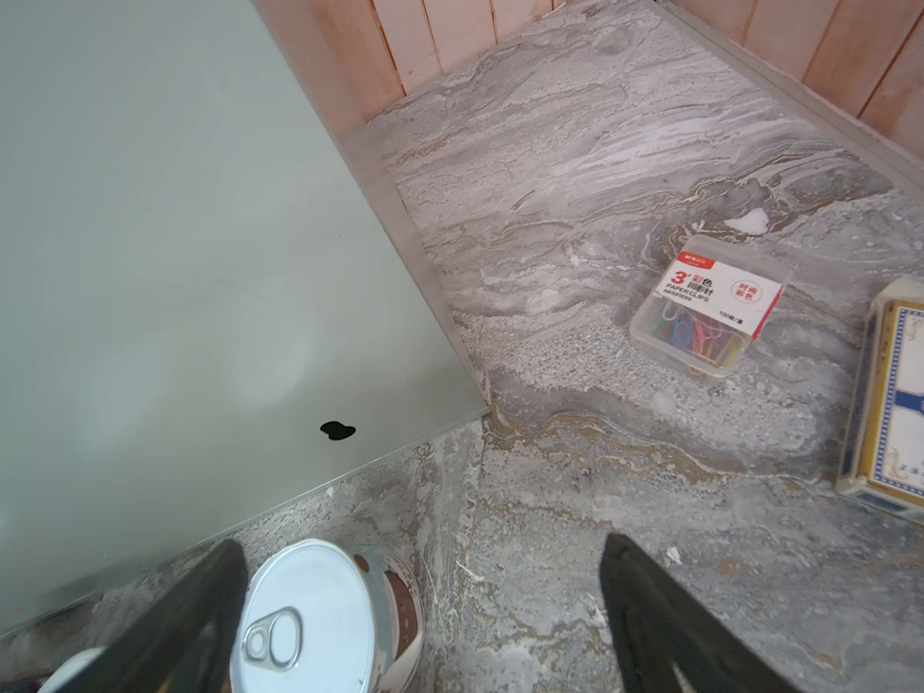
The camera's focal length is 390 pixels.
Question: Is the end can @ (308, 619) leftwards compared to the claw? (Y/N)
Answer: Y

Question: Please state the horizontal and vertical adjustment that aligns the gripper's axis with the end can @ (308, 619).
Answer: The gripper should go 46 mm to the left and 96 mm down.

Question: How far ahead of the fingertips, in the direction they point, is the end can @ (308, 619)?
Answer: Still 41 mm.

